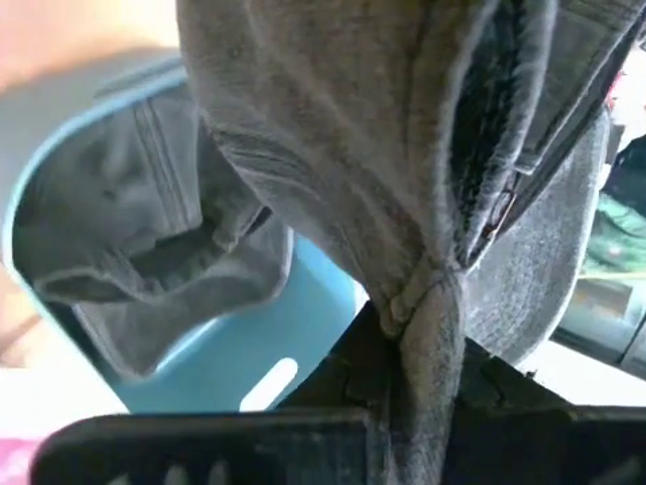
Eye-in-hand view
Taking depth into account, what's the distance between the spot at (382, 349) and the spot at (59, 274)?

207 mm

Taking depth into account, what's the distance between the spot at (399, 119) and the spot at (242, 213)?

265 mm

Taking depth into account, what's the distance between the spot at (452, 359) and the spot at (115, 419)?

50 mm

Work out whether the spot at (242, 213) or the spot at (452, 359) is the more distant one.

the spot at (242, 213)

Which is at less depth: the spot at (115, 419) or the spot at (382, 349)?

the spot at (115, 419)

